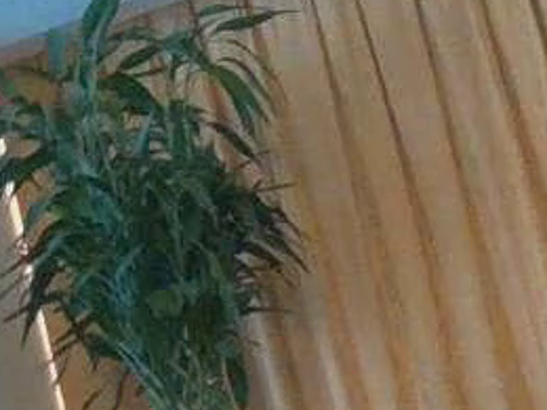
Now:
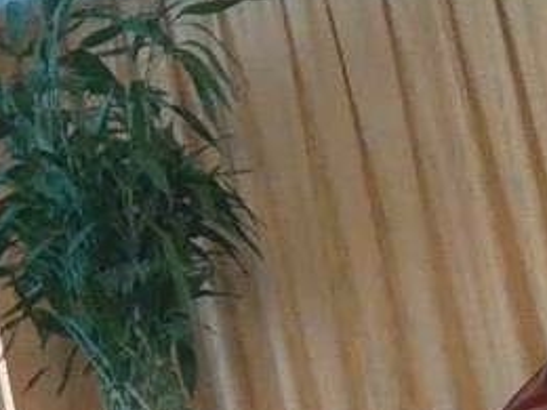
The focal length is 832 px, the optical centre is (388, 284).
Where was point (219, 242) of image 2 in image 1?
[265, 258]
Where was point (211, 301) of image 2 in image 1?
[259, 318]
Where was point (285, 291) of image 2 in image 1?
[331, 303]
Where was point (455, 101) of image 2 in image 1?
[494, 103]
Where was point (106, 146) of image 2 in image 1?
[148, 167]
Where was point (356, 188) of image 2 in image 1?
[398, 196]
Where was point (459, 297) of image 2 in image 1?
[507, 301]
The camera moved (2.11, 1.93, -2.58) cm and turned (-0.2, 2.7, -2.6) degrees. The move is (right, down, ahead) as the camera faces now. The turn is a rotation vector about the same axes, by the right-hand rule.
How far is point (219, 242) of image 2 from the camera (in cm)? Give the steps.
Match in image 1: (265, 258)
Lens distortion: small
Without the rotation = (265, 258) rotated by (0.2, -2.7, 2.6) degrees = (226, 248)
Shift in x = 226 - 219 = 7 px, too small to triangulate
Depth: about 230.5 cm
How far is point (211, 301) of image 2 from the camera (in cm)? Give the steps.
Match in image 1: (259, 318)
Lens distortion: small
Without the rotation = (259, 318) rotated by (0.2, -2.7, 2.6) degrees = (217, 309)
Shift in y = 309 - 301 = 8 px, too small to triangulate
Depth: about 266.4 cm
